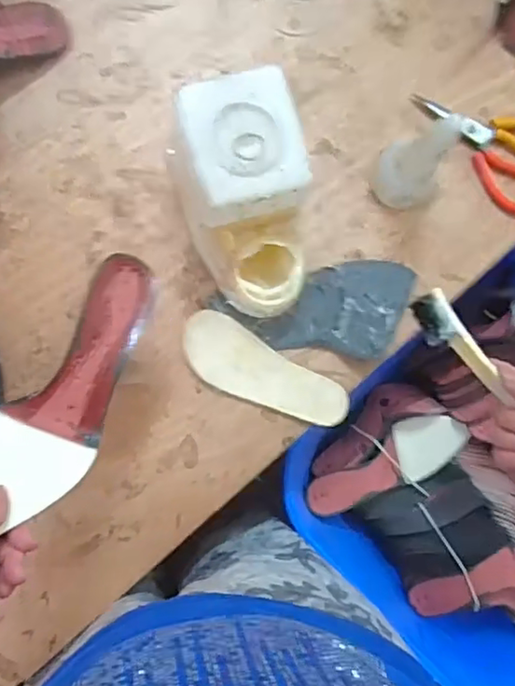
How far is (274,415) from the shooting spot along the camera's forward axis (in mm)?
636

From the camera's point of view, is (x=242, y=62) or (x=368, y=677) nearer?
(x=368, y=677)

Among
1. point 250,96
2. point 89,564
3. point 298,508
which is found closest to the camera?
point 250,96

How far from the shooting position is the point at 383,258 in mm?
670

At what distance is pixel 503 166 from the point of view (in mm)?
702

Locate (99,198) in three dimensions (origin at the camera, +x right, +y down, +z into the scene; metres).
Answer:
(-0.163, -0.147, 0.637)

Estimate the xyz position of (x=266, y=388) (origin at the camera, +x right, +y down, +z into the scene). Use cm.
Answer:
(0.9, 4.8, 63.7)

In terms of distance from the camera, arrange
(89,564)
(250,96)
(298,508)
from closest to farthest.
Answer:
(250,96)
(89,564)
(298,508)

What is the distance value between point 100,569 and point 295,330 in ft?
1.042

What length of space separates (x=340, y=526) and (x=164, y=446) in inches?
13.31

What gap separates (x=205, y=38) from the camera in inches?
26.53

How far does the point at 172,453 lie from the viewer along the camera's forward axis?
62.4 centimetres

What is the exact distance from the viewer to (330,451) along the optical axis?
0.824 m

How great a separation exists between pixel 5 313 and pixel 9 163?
0.498 ft

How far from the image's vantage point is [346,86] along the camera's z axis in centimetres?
69.2

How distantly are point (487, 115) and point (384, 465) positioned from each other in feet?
1.498

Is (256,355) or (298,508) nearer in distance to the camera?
(256,355)

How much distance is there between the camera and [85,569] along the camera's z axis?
1.981ft

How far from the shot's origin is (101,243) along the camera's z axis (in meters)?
0.630

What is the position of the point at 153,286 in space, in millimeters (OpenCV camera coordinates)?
(-91, -48, 536)

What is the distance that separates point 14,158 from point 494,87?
535mm

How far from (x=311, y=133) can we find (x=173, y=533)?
453 mm

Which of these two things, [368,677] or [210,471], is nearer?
[368,677]
